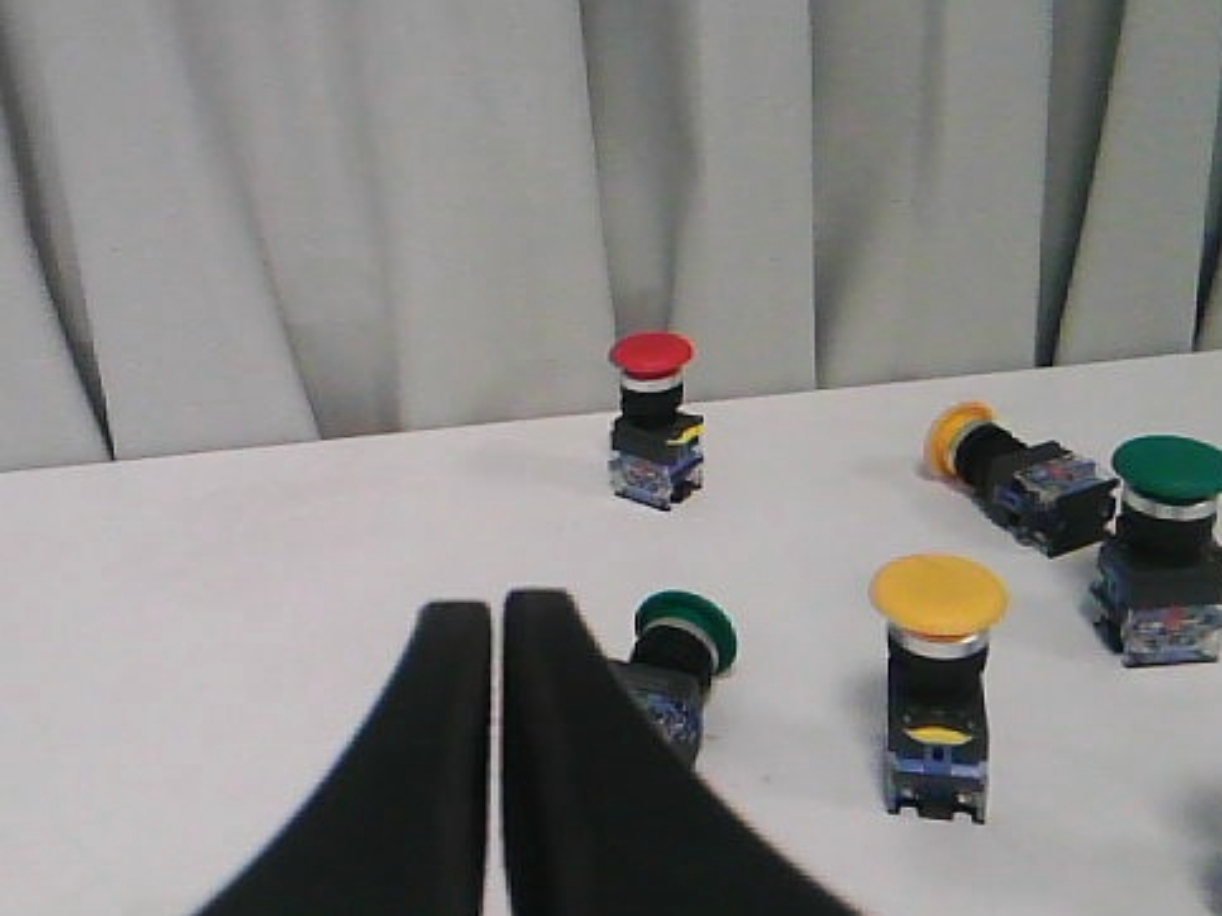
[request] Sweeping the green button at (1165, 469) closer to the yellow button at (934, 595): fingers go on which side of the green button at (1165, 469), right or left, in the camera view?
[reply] right
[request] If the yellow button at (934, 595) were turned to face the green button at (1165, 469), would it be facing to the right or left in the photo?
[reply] right
